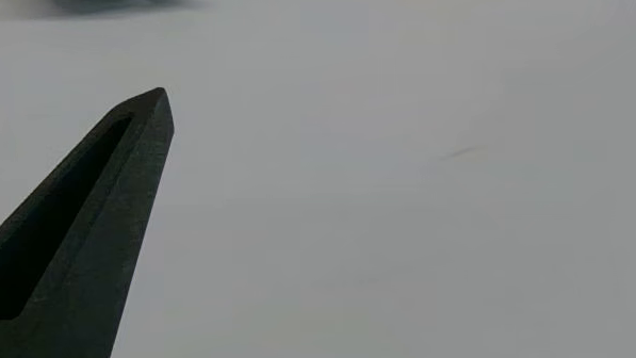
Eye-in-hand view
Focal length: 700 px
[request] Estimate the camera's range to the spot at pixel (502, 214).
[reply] 0.312m
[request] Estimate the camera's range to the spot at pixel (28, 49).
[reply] 0.404m
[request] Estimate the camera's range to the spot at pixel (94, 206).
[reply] 0.100m
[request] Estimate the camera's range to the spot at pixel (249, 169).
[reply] 0.335m
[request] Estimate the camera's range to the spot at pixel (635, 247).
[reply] 0.298m
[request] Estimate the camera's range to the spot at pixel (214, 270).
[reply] 0.297m
